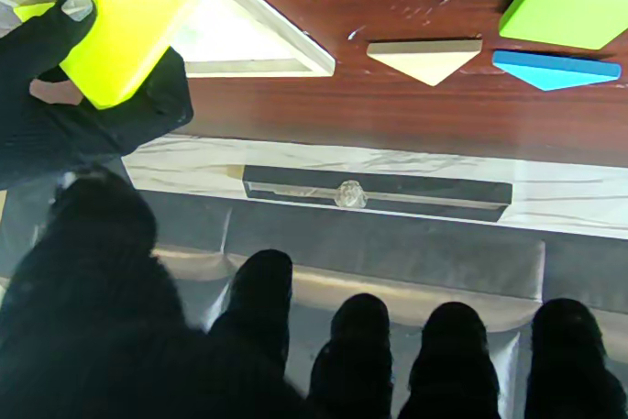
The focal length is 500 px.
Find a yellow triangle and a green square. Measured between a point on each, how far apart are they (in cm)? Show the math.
Yellow triangle: at (107, 66), depth: about 25.9 cm
Green square: at (576, 6), depth: about 20.2 cm
Gap in the image plane: about 21.4 cm
Depth gap = 25.9 - 20.2 = 5.7 cm
Straight-line distance = sqrt(gap in the image plane^2 + depth gap^2) = sqrt(21.4^2 + 5.7^2) = 22.1 cm
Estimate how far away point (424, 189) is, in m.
0.617
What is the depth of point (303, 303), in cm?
67.7
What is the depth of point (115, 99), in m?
0.260
